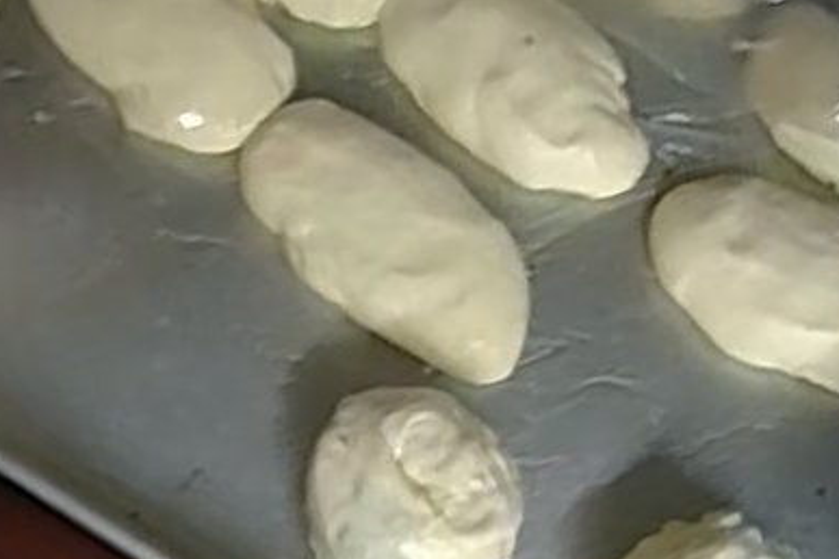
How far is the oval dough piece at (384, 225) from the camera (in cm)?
52.1
